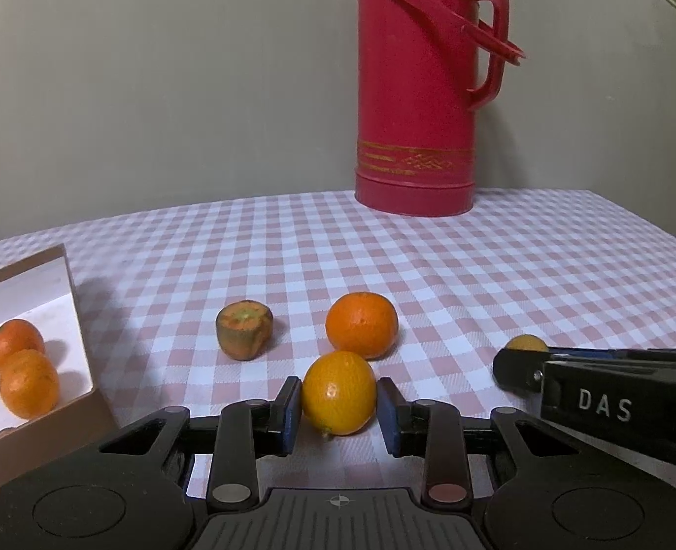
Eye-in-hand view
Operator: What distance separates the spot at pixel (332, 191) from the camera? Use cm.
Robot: 49.0 centimetres
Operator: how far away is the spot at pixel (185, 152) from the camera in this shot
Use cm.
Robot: 46.6 centimetres
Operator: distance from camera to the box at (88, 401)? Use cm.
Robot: 11.1 centimetres
